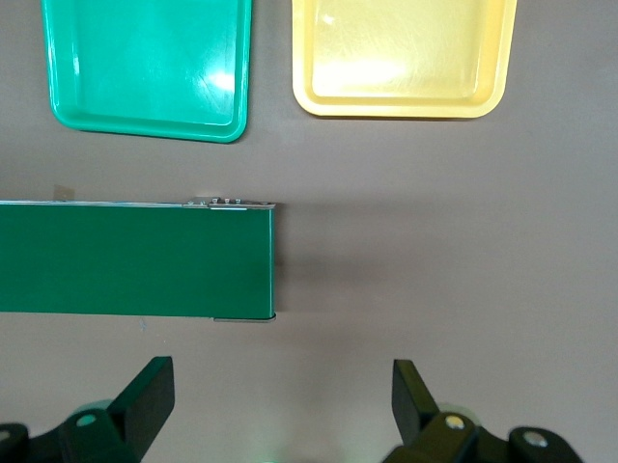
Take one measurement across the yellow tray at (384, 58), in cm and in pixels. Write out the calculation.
Actual span ≈ 26.5 cm
Edge pixels: (293, 58), (508, 58)
Span in pixels = 508 - 293 = 215 px
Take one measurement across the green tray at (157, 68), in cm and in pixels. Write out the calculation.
Actual span ≈ 25.3 cm
Edge pixels: (48, 71), (248, 71)
Span in pixels = 248 - 48 = 200 px
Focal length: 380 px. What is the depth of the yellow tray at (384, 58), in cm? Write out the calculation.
Depth = focal length × actual span / span in pixels = 380 × 26.5 / 215 = 46.8 cm
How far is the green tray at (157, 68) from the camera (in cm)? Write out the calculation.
Depth = focal length × actual span / span in pixels = 380 × 25.3 / 200 = 48.1 cm
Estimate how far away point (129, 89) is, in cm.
49.2
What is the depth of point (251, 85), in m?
0.490
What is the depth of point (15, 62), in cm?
48.7
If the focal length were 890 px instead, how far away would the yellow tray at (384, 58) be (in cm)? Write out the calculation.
Depth = focal length × actual span / span in pixels = 890 × 26.5 / 215 = 109.7 cm
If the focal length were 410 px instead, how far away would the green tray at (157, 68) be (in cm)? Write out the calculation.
Depth = focal length × actual span / span in pixels = 410 × 25.3 / 200 = 51.9 cm
